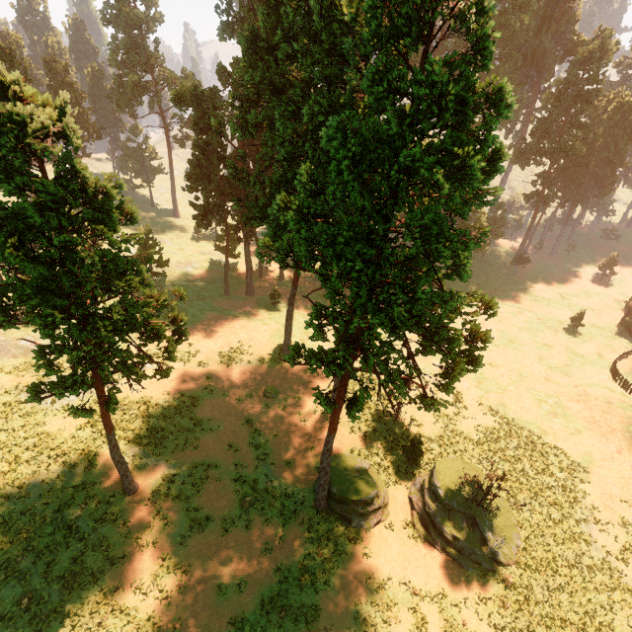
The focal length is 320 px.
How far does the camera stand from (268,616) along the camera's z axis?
59.9 feet

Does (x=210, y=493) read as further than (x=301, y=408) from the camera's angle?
No

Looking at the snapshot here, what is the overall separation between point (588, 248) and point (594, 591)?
79260 mm

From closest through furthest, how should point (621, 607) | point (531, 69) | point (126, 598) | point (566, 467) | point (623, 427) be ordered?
point (126, 598), point (621, 607), point (566, 467), point (623, 427), point (531, 69)

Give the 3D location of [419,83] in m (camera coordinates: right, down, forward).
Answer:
(2.93, -6.61, 8.98)

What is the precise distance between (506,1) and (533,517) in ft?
254

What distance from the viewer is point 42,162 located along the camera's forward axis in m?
11.5

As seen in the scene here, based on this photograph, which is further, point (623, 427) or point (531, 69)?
point (531, 69)

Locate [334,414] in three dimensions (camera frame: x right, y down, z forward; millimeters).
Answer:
(1159, 6233, 20047)

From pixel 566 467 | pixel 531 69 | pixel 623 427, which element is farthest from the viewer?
pixel 531 69

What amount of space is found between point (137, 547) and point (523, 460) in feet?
103

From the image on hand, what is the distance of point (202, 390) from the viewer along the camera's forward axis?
31.8m

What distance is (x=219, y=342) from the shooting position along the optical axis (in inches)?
1503

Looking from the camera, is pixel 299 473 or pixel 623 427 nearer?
pixel 299 473

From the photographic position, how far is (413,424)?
102ft

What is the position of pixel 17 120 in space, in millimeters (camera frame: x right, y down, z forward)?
(-9483, -6191, 10031)

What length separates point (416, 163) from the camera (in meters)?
9.30

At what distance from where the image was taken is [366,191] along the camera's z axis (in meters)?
10.6

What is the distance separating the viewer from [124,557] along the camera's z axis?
19.7 m

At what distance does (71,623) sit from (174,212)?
7058 centimetres

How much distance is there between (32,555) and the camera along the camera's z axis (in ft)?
60.0

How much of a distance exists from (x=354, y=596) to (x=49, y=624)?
16.6 m

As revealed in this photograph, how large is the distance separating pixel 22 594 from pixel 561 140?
257ft
